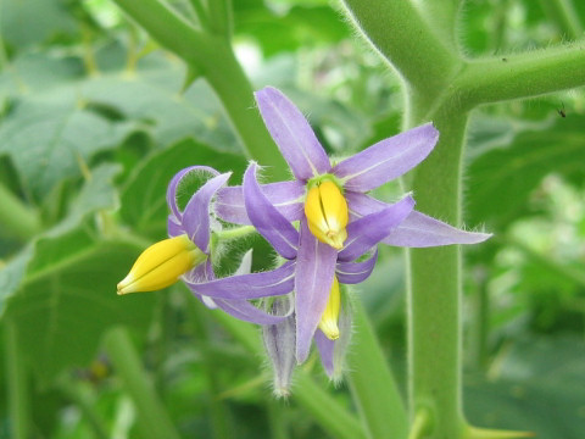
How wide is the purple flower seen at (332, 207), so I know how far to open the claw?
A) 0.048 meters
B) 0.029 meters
B) 0.029 meters
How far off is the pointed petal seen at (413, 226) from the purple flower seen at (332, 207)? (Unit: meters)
0.009 meters
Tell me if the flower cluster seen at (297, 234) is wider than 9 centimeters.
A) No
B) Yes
A) No
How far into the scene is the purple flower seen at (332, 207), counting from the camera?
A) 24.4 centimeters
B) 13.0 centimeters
B) 13.0 centimeters
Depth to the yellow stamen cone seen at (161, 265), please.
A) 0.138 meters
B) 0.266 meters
A) 0.138 meters
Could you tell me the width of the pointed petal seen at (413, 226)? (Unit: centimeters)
0.4 centimeters
